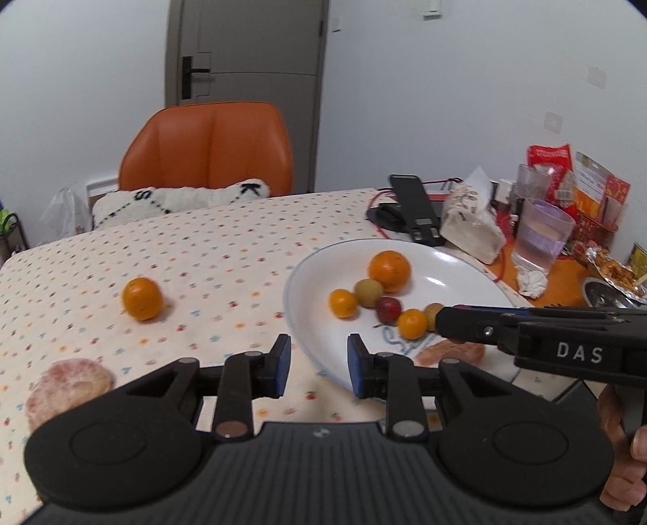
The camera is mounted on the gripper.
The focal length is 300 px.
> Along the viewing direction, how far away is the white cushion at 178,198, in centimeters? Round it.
64 cm
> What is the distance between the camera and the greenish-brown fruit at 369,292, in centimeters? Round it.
26 cm
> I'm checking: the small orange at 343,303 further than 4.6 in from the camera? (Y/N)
Y
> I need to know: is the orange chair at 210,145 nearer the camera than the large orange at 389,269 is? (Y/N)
N
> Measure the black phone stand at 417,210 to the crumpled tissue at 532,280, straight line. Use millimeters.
191 mm
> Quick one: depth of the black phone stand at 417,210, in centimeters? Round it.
41 cm
